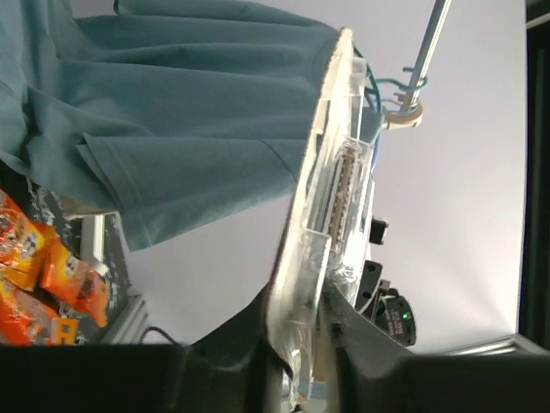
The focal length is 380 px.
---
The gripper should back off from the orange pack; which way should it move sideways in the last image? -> Right
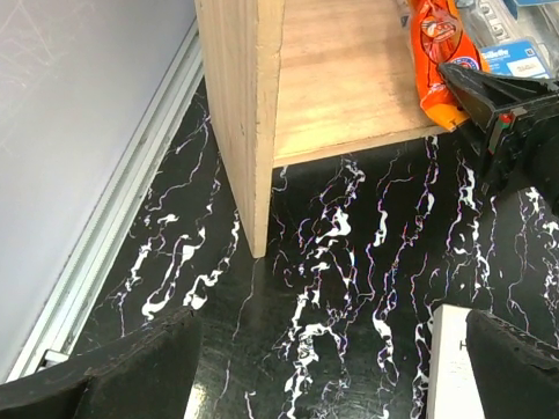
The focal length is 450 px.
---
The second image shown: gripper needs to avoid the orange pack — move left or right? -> Left
